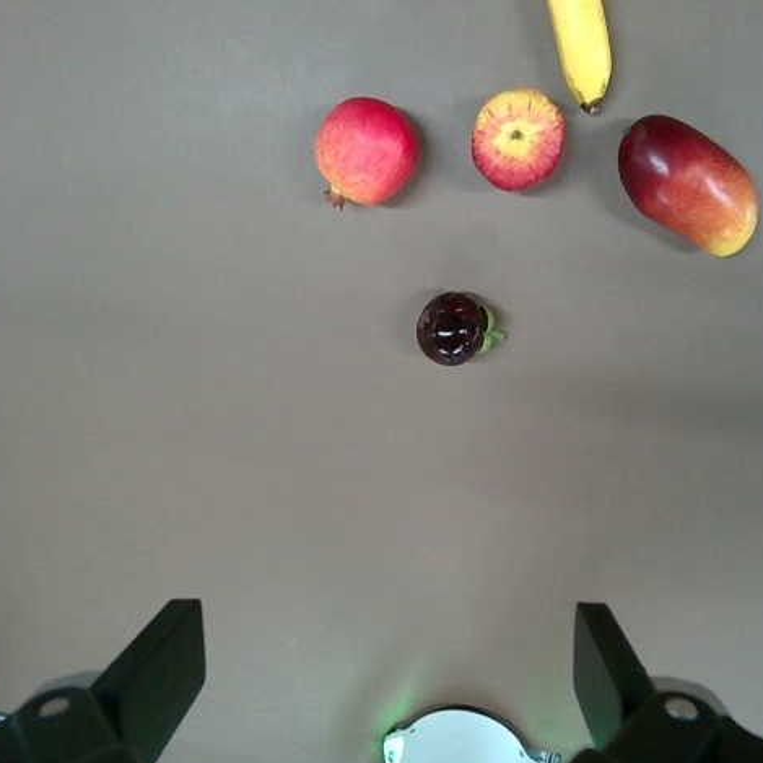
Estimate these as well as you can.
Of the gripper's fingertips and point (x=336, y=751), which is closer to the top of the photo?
The gripper's fingertips are nearer the top of the photo than point (x=336, y=751).
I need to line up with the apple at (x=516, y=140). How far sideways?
Best guess: 7.3 cm right.
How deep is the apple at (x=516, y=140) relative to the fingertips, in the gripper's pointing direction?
The apple at (x=516, y=140) is 30.7 cm ahead.
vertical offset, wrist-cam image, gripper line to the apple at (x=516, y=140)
Target offset 22.0 cm up.
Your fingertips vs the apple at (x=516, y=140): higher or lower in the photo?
In the photo, the fingertips appear lower than the apple at (x=516, y=140).
